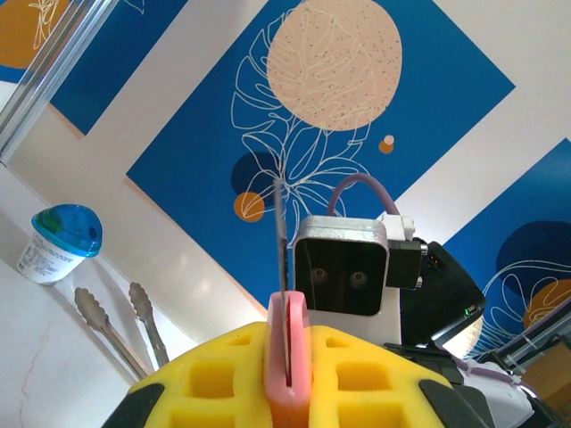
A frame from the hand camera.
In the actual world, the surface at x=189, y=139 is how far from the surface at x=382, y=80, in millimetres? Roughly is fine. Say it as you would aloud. three hundred seventy-four millimetres
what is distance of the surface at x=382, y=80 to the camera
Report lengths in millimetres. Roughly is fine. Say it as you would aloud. six hundred sixteen millimetres
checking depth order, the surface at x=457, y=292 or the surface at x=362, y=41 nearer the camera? the surface at x=457, y=292
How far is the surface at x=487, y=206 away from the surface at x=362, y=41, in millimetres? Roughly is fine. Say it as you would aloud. three hundred seventy-two millimetres
